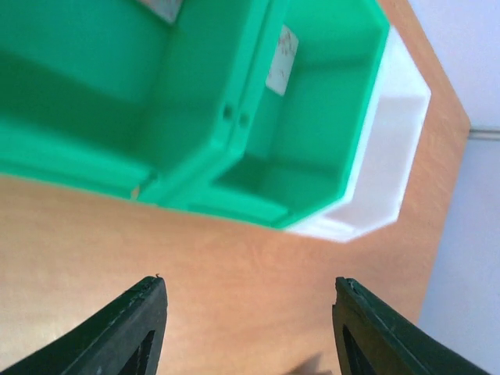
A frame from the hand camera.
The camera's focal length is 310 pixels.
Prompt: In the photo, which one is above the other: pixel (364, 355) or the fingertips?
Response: In the photo, the fingertips are above pixel (364, 355).

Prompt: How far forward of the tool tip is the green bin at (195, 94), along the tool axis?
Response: Looks like 9.0 cm.

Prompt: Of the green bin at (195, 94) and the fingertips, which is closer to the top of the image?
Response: The green bin at (195, 94) is nearer the top of the image than the fingertips.

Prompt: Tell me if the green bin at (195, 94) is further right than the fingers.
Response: Nope.

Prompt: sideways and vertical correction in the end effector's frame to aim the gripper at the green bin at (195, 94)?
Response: It's 2.9 cm to the left and 4.6 cm up in the gripper's frame.

